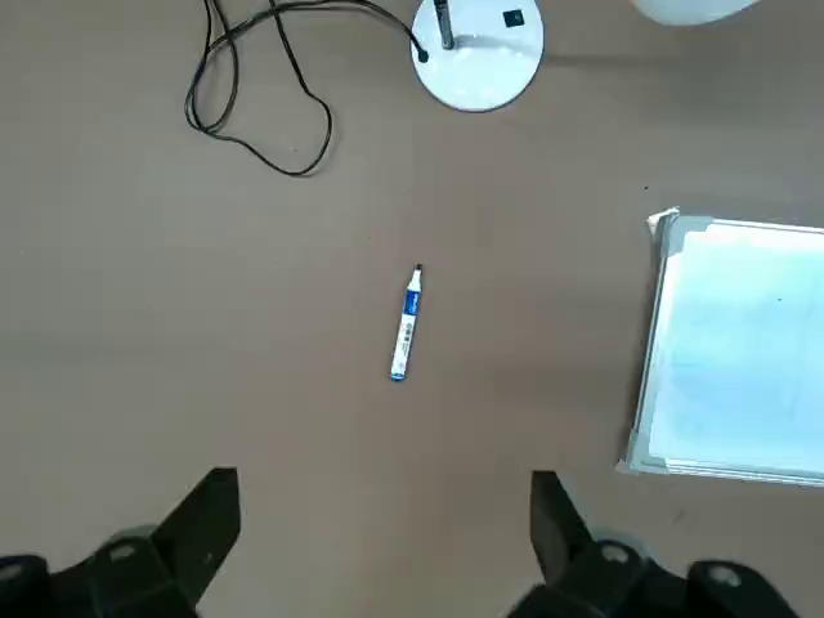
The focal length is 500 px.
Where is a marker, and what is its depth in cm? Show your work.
Location: (407, 323)
Opposite edges: (396, 380), (419, 266)
Span in the image = √((419 - 396)² + (380 - 266)²) = 116 px
Real span ≈ 13.2 cm
Distance = focal length × real span / span in the image = 500 × 13.2 / 116 = 56.9 cm
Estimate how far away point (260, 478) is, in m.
0.610
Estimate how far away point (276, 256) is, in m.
0.574
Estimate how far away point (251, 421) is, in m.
0.601
